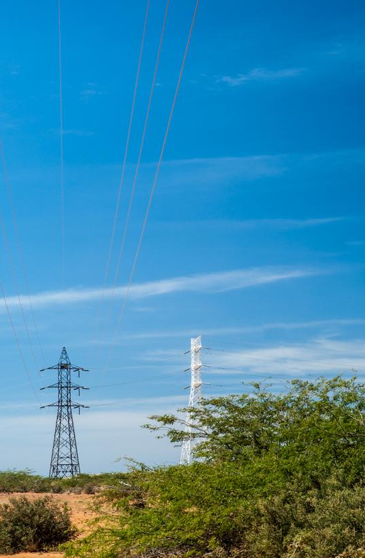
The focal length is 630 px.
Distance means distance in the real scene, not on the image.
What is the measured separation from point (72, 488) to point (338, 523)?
45.9 meters

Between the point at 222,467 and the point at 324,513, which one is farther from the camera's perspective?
the point at 222,467

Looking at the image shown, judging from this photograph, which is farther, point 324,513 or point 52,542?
point 52,542

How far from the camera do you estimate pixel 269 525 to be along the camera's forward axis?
14851 millimetres

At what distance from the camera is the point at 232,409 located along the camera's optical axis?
29438 millimetres

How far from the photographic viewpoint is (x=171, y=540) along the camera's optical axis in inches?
717

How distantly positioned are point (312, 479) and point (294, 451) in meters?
2.08

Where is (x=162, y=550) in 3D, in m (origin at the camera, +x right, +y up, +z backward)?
(-0.61, -8.42, -19.46)

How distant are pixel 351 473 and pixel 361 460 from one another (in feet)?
2.16

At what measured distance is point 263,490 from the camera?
56.9 feet

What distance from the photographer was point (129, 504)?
92.6 feet

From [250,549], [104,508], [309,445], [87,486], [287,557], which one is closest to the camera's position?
[287,557]

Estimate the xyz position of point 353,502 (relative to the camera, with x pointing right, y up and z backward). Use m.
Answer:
(3.45, -4.52, -12.75)

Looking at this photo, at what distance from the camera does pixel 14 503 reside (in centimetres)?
2456

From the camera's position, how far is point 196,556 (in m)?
18.4

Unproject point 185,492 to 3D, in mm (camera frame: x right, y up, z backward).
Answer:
(99, -6299, -18519)

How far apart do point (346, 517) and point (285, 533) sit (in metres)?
3.03

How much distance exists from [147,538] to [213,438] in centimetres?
995

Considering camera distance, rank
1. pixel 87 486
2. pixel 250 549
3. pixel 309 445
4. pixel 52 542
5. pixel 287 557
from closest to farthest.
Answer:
pixel 287 557, pixel 250 549, pixel 309 445, pixel 52 542, pixel 87 486

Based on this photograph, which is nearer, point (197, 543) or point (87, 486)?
point (197, 543)

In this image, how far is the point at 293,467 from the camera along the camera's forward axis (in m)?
18.0

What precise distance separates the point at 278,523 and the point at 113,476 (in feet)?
73.5

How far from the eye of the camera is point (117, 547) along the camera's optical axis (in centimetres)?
1833
